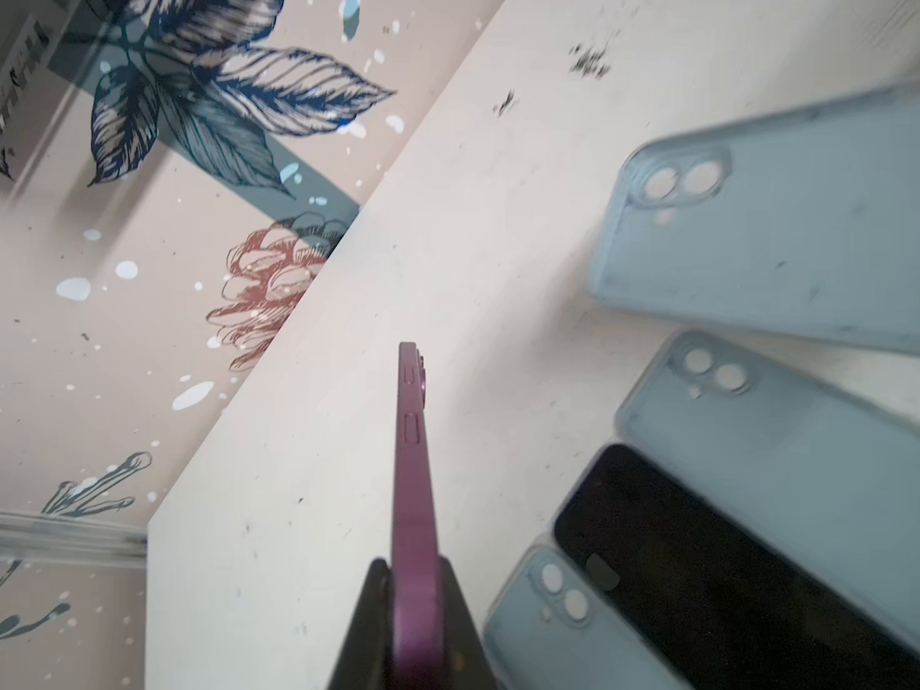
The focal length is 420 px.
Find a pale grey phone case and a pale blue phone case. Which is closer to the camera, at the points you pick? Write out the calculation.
Pale grey phone case: at (841, 237), depth ≈ 13.6 cm
Pale blue phone case: at (882, 505), depth ≈ 18.1 cm
Compare the depths: 13.6 < 18.1
Answer: pale grey phone case
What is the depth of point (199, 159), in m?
0.513
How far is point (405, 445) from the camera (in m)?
0.103
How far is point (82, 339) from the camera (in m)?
0.544
